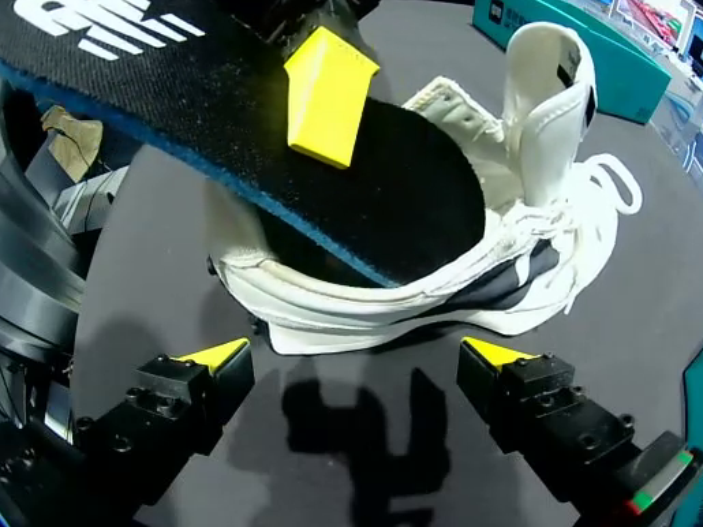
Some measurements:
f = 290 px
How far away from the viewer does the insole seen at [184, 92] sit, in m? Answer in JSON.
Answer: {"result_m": 0.049}
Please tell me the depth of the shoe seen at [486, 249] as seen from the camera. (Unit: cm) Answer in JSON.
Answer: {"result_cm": 9.7}
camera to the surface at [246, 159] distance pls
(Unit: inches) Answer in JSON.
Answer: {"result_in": 2.4}
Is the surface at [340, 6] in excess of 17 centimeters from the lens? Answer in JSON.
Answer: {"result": false}
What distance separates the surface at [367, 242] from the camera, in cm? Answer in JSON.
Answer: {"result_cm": 8.1}
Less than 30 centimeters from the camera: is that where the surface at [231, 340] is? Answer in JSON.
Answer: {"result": true}
